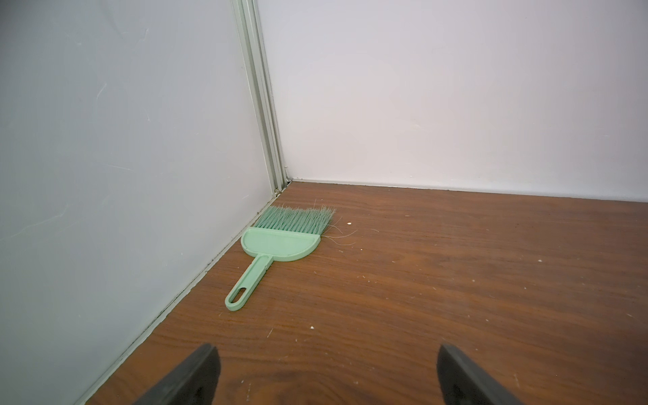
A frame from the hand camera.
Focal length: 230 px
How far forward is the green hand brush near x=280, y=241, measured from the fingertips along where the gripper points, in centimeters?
approx. 22.4 cm

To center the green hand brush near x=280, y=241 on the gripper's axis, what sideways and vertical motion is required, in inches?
left: 2.6 in, down: 3.6 in

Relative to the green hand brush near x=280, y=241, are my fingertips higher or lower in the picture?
lower

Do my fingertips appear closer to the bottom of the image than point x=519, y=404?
no

